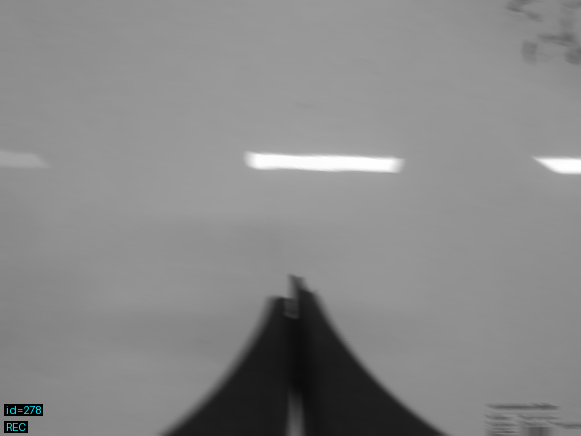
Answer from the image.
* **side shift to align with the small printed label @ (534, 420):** 0.161m right
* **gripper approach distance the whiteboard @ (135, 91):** 0.224m
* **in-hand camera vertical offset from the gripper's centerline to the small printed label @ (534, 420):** 0.168m down
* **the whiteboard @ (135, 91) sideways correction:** 0.111m left
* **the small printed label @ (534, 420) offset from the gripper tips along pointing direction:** 0.135m
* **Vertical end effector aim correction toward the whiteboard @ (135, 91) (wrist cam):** up
